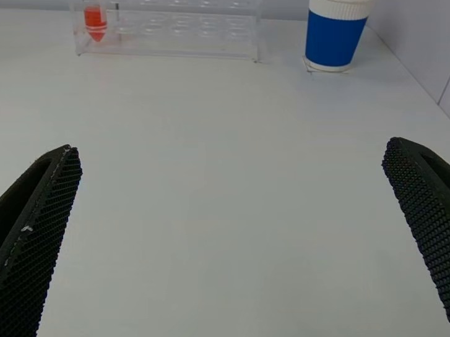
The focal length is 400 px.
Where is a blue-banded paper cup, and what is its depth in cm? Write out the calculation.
Position in the image: (337, 15)
Opposite edges: (308, 24), (362, 29)
Apparent span = sqrt((362 - 308)^2 + (29 - 24)^2) = 54 px
Real span ≈ 6.3 cm
Distance from the camera = focal length * real span / apparent span = 400 * 6.3 / 54 = 46.7 cm
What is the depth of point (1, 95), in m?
0.43
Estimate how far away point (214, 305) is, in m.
0.24
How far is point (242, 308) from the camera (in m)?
0.24
